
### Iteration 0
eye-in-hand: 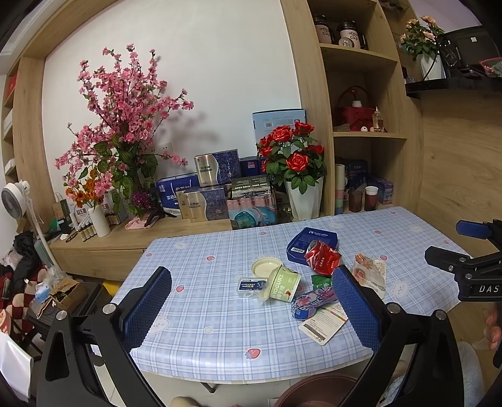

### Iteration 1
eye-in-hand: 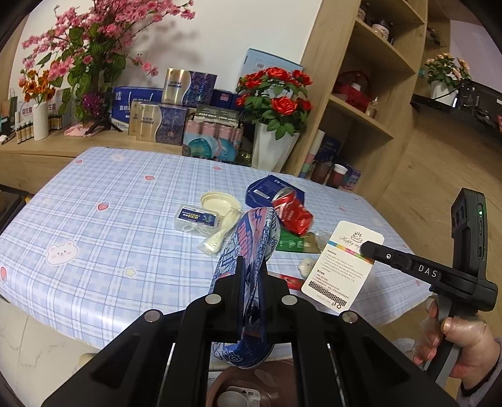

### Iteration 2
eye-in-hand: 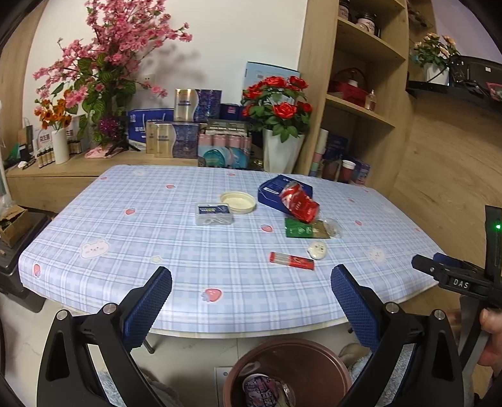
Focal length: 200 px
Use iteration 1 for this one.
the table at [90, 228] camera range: 268 millimetres
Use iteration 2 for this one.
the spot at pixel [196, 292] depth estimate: 262 millimetres
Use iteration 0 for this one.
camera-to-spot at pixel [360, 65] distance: 703 millimetres
